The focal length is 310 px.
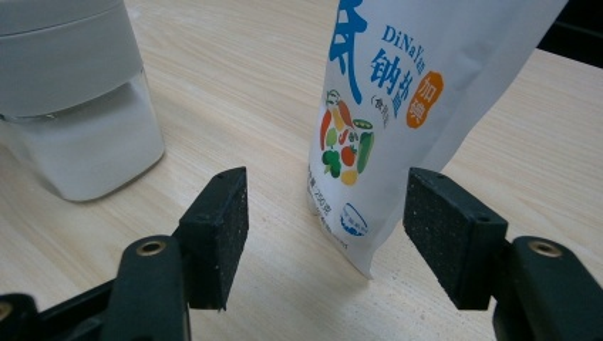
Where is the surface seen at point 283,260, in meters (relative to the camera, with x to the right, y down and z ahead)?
(-0.010, 0.051, 0.175)

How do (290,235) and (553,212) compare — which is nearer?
(290,235)

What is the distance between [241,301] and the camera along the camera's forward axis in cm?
15.7

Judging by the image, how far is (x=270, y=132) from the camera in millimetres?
248

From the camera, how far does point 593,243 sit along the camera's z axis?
0.209 meters

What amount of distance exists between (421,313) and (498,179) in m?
0.138

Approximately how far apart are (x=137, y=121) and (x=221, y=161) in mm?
61

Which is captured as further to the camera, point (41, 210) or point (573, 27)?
point (573, 27)

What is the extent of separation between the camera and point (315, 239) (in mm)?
186

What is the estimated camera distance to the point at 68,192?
0.574 ft

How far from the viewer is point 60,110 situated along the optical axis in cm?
14.3

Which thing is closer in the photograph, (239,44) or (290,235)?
(290,235)

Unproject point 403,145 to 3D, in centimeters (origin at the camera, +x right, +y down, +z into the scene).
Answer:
(3.0, -0.7, 9.1)

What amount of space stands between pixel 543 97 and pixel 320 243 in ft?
1.078

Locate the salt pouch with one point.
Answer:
(398, 107)

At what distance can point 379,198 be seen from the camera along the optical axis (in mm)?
124

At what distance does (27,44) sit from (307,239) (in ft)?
0.518

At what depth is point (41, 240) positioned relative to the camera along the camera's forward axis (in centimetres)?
16.6
